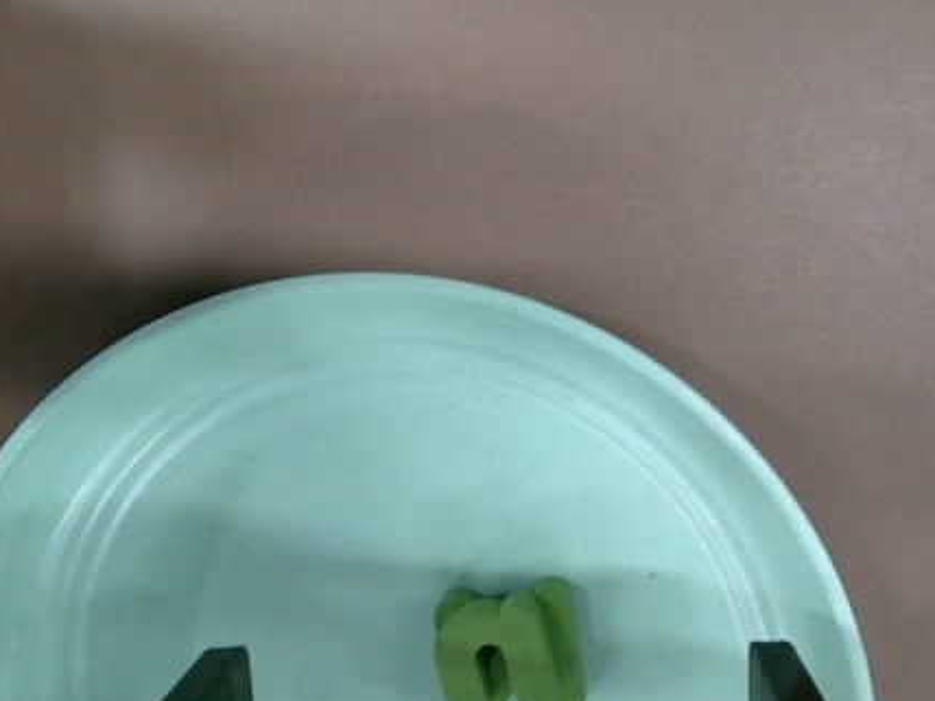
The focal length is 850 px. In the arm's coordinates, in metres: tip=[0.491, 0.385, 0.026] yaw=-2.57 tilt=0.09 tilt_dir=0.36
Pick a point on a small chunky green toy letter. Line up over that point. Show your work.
Small chunky green toy letter: at (501, 645)
Where the gripper would land: (508, 633)
Gap right in the picture ≈ -0.002 m
Gap up in the picture ≈ -0.003 m
Picture right, in the arm's axes = (cos(yaw), sin(yaw)) = (cos(-2.57), sin(-2.57)) = (-0.841, -0.541)
Picture up, in the arm's axes = (-sin(yaw), cos(yaw)) = (0.541, -0.841)
Move = gap right * picture right + gap up * picture up = -0.002 * (-0.841, -0.541) + (-0.003) * (0.541, -0.841) = (0.000, 0.004) m
Goal = tip + move = (0.491, 0.385) + (0.000, 0.004) = (0.491, 0.389) m
Distance to move = sqrt(0.000^2 + 0.004^2) = 0.004 m
Already lined up (within 0.02 m)? 0.004 < 0.02, so yes
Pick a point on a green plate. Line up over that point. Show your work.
Green plate: at (313, 455)
Where the gripper would land: (508, 633)
Gap right in the picture ≈ -0.045 m
Gap up in the picture ≈ 0.034 m
Picture right, in the arm's axes = (cos(yaw), sin(yaw)) = (cos(-2.57), sin(-2.57)) = (-0.841, -0.541)
Picture up, in the arm's axes = (-sin(yaw), cos(yaw)) = (0.541, -0.841)
Move = gap right * picture right + gap up * picture up = -0.045 * (-0.841, -0.541) + 0.034 * (0.541, -0.841) = (0.056, -0.004) m
Goal = tip + move = (0.491, 0.385) + (0.056, -0.004) = (0.547, 0.381) m
Distance to move = sqrt(0.056^2 + (-0.004)^2) = 0.056 m
Already lined up (within 0.02 m)? 0.056 >= 0.02, so no
